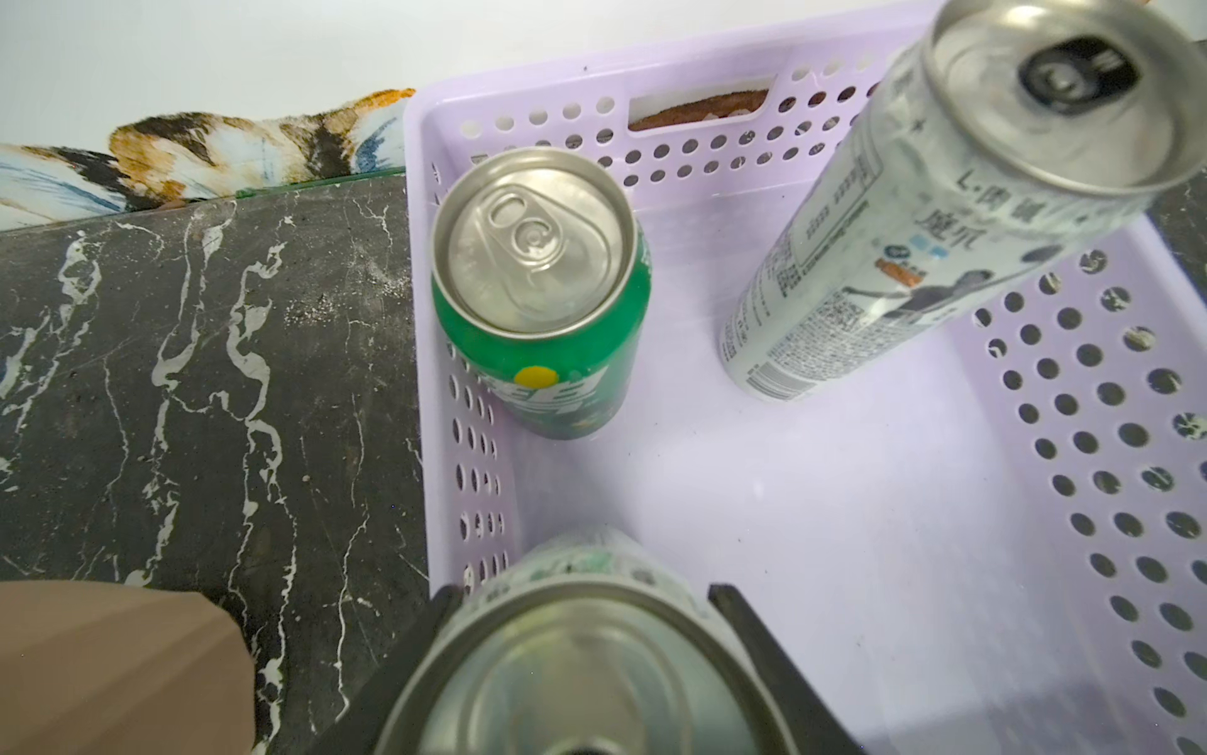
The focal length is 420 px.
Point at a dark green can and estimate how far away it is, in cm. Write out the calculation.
Position in the image: (538, 242)
Edge pixels: (433, 291), (649, 294)
Size in pixels = √((649 − 433)² + (294 − 291)²) = 216 px
True size ≈ 5.7 cm
Depth = focal length × true size ÷ size in pixels = 420 × 5.7 ÷ 216 = 11.1 cm
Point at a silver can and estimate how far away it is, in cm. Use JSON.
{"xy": [1028, 124], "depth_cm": 8.0}
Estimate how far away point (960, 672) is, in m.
0.18
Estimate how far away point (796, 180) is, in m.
0.23
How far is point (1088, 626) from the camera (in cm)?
17.8
